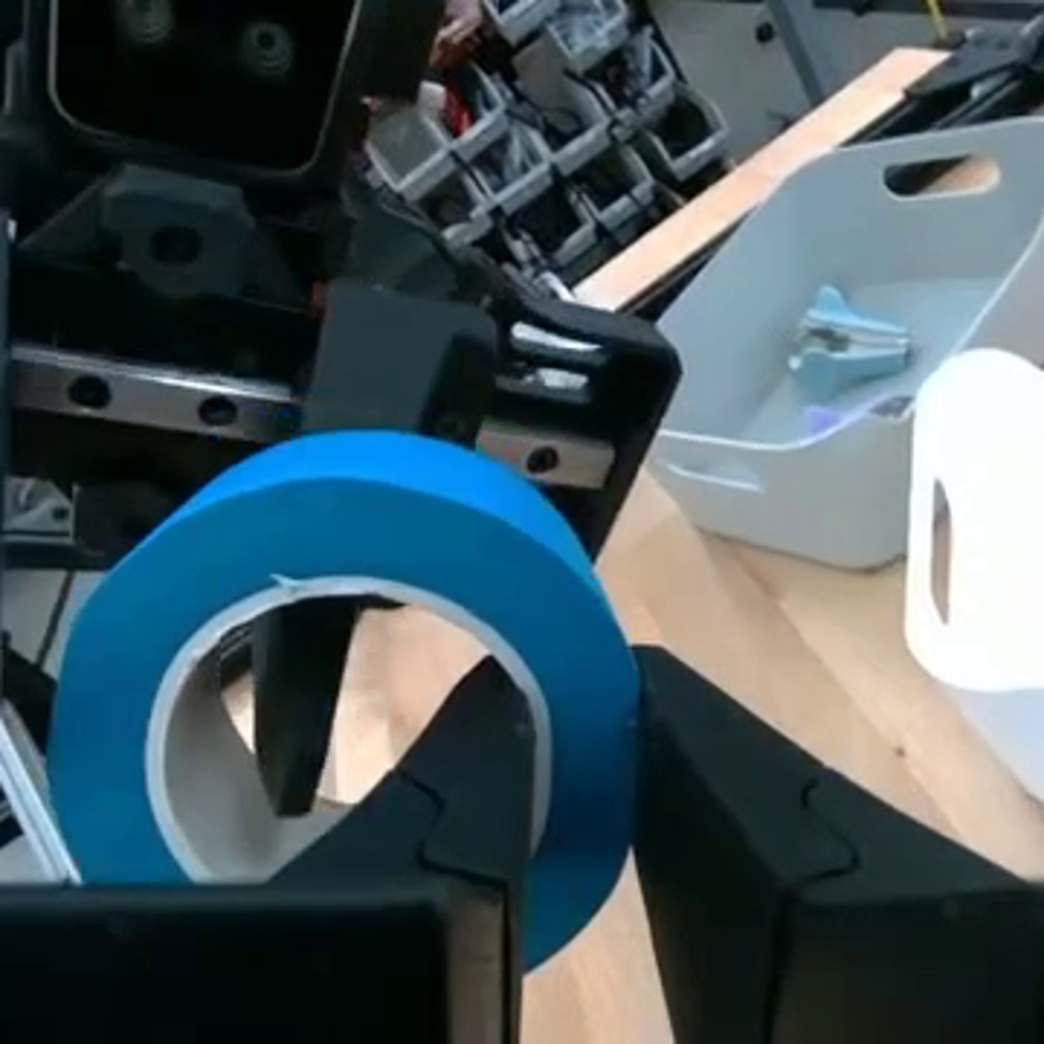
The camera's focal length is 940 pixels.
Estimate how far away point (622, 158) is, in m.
2.05
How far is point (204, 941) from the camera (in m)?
0.04
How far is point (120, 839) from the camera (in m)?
0.10
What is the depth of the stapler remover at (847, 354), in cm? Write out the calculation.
Physical size ≈ 4.8 cm
Edges: (820, 401), (869, 318)
Size in pixels = √((869 - 820)² + (401 - 318)²) = 96 px
Depth = focal length × physical size / size in pixels = 940 × 4.8 / 96 = 47.0 cm
